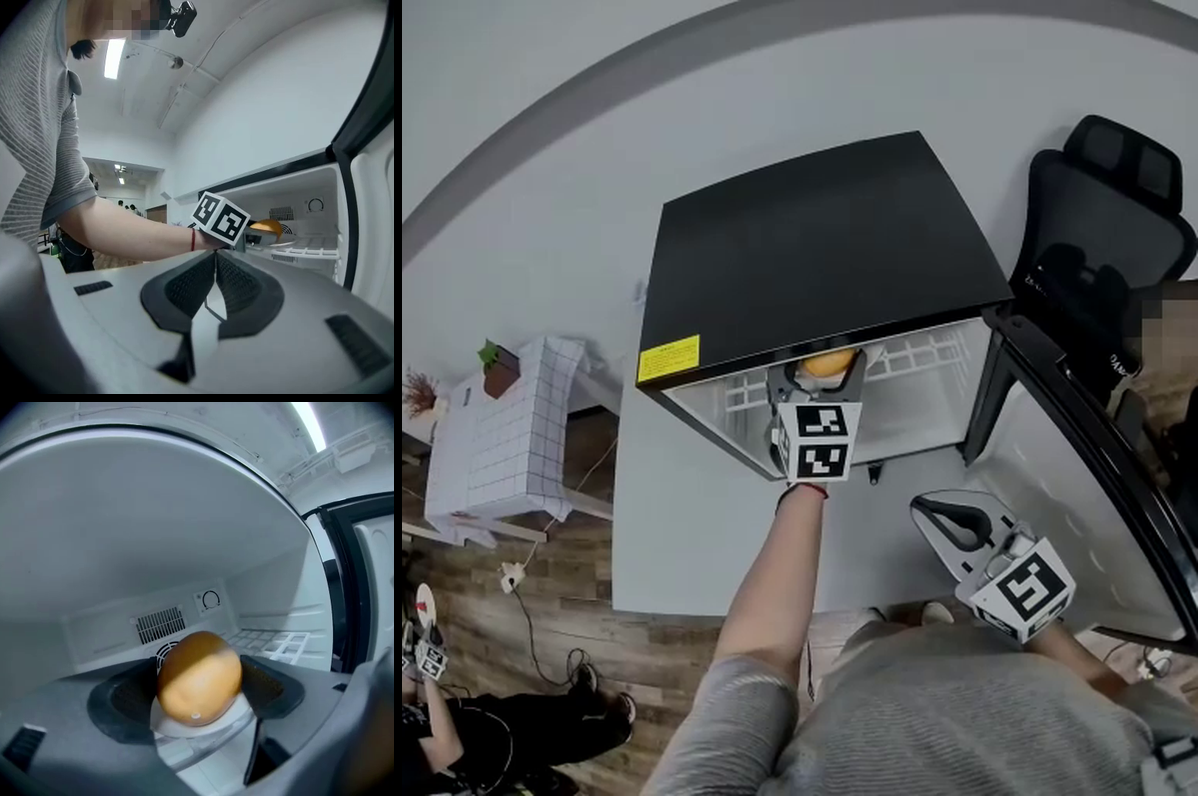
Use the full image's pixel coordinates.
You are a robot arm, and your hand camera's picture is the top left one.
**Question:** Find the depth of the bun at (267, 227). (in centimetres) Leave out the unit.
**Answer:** 25.3

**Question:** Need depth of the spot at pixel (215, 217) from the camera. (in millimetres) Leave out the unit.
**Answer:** 181

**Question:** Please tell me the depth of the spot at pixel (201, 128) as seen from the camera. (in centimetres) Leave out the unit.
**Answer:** 164.9

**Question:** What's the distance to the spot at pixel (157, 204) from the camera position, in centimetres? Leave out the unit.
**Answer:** 362.2

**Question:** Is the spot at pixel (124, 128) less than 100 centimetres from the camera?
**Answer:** No

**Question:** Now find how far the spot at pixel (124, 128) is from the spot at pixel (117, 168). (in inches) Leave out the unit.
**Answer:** 88.1

